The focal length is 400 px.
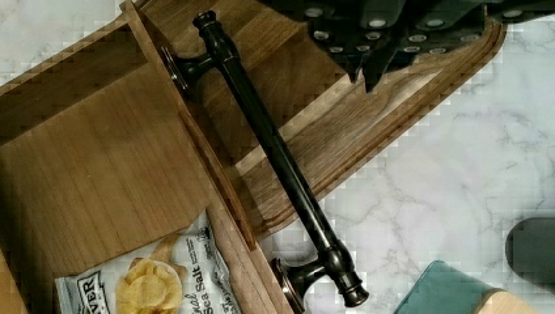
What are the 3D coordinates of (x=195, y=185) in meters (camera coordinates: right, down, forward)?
(-0.094, 0.035, 0.433)

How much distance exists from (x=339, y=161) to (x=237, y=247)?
14.3cm

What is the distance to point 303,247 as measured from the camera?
0.45 m

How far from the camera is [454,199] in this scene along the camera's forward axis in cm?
44.4

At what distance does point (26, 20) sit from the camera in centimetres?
49.6

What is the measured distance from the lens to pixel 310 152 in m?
0.45

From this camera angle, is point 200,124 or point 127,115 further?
point 127,115

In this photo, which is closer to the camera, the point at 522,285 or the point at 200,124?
the point at 200,124

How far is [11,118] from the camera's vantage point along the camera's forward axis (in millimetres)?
422

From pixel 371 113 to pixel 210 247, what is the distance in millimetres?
222

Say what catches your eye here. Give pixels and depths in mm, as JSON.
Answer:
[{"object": "chip bag", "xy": [147, 280], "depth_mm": 385}, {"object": "black bar handle", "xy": [274, 151], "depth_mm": 379}, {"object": "wooden tray", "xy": [392, 111], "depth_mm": 444}]

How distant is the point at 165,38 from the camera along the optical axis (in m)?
0.45

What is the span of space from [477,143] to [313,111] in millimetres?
184

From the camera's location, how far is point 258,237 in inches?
14.25

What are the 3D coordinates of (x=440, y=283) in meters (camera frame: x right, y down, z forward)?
(0.151, 0.126, 0.390)

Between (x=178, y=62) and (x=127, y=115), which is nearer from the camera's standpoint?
(x=178, y=62)

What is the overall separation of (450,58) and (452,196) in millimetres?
153

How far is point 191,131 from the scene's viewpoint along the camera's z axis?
0.36m
